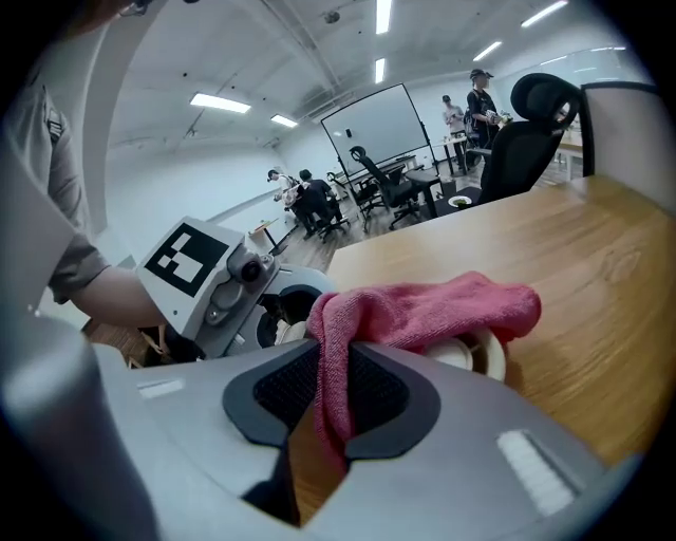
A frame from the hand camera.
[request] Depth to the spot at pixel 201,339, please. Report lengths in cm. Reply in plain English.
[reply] Somewhere near 10 cm.
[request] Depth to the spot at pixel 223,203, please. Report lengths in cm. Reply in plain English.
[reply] Somewhere near 298 cm.
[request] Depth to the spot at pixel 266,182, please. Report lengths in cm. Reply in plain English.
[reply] Somewhere near 437 cm.
